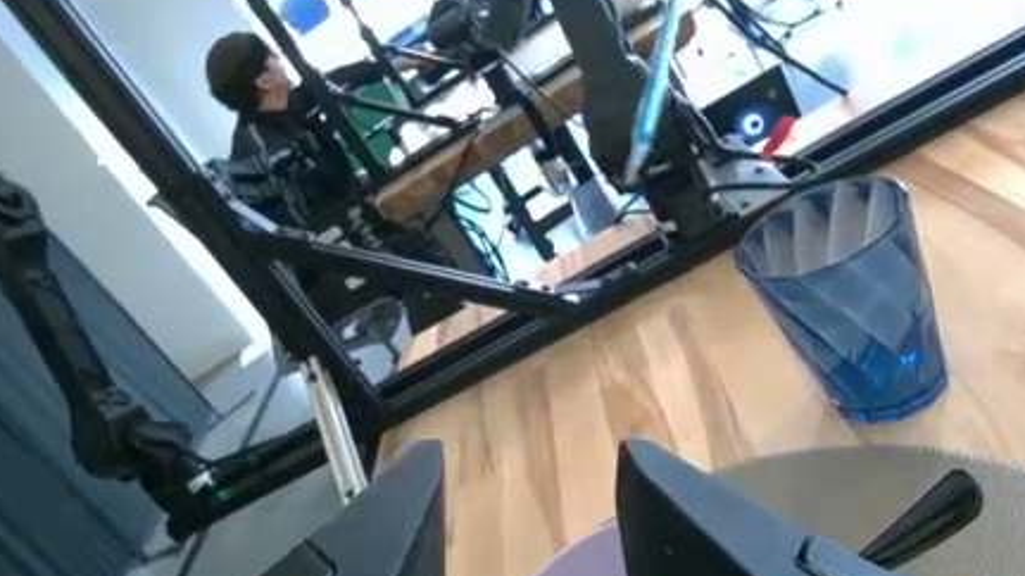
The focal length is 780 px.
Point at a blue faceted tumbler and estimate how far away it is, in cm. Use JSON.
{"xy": [876, 315], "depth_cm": 38.5}
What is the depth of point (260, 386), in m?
3.760
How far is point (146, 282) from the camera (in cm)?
379.1
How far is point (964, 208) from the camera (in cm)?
52.9
